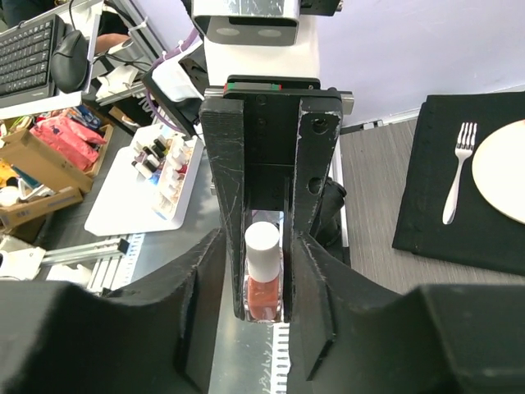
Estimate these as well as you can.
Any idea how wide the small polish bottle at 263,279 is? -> The span of the small polish bottle at 263,279 from edge to edge is 0.7 in.
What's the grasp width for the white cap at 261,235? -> The breadth of the white cap at 261,235 is about 0.6 in.
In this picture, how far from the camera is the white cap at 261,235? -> The camera's distance to the white cap at 261,235 comes out to 5.5 in.
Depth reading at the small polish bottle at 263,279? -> Looking through the camera, the small polish bottle at 263,279 is about 6.1 in away.
